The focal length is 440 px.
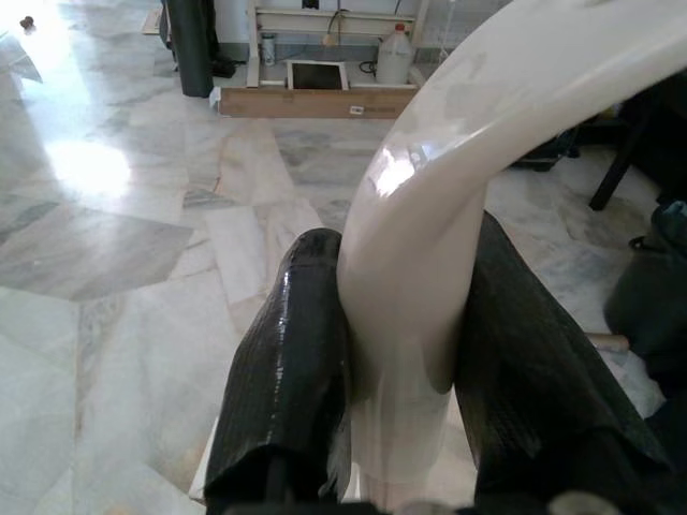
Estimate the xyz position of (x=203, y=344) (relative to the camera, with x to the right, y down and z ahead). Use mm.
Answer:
(-286, 192, 885)

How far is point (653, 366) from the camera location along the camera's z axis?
0.892 m

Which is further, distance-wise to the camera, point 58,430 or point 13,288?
point 13,288

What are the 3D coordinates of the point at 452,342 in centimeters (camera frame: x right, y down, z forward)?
(1.8, 1.5, 7.0)

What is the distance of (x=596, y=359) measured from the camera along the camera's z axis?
0.080m

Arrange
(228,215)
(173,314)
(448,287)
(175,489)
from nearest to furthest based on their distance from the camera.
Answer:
(448,287) < (175,489) < (173,314) < (228,215)

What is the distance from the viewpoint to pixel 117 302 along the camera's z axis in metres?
0.948

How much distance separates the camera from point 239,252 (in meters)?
1.089

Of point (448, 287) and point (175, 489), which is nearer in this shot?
point (448, 287)

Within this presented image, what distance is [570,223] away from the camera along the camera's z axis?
1.286 m

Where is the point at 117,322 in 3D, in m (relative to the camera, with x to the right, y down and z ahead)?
(-0.475, 0.151, 0.909)

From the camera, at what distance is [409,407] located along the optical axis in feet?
0.263

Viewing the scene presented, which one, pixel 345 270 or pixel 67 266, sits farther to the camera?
pixel 67 266

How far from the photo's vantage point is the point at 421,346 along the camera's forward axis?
0.223 feet

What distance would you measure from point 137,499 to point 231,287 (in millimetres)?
452

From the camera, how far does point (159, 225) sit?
3.748 ft

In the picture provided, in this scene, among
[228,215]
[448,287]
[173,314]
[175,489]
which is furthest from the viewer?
[228,215]

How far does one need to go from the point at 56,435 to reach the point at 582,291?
1.155 m

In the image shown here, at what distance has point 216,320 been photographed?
931mm

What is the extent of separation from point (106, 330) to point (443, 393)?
3.171 feet

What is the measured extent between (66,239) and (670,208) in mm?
1390

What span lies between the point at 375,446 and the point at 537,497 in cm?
3.3

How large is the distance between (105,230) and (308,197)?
0.544m
